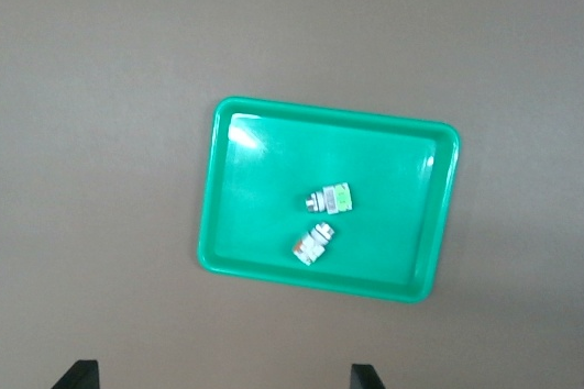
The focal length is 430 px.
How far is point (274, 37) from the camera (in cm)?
59.3
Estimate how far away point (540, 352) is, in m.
0.625
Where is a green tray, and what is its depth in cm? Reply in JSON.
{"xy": [276, 152], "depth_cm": 61.6}
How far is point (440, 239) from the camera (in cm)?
58.8
